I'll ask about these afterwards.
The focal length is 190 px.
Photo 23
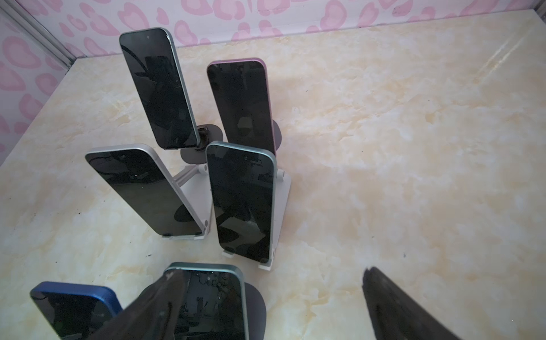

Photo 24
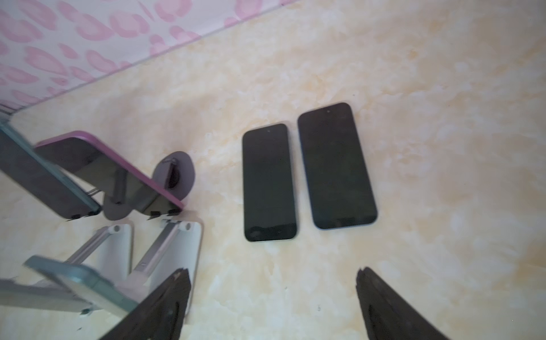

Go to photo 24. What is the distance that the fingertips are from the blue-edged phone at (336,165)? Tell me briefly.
The gap is 171 millimeters.
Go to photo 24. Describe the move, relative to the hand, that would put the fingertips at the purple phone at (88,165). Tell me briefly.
Shift 184 millimeters left, 5 millimeters up and 116 millimeters forward.
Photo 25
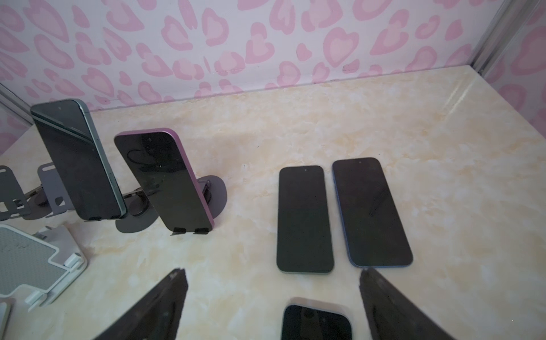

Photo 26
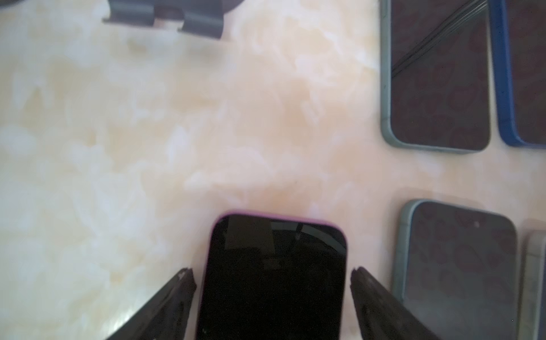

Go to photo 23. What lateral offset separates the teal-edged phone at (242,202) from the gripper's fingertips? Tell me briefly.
Best guess: 29 millimeters left.
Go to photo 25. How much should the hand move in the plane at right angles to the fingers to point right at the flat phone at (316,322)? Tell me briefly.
Shift 48 millimeters right and 135 millimeters down.
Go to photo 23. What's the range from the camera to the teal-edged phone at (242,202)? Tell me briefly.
Somewhere near 202 millimeters.
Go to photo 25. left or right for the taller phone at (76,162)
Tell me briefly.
Left.
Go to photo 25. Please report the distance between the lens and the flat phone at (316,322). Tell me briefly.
Roughly 200 millimeters.
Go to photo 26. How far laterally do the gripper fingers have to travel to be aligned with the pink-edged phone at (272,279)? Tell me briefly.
1 millimeter right, approximately.
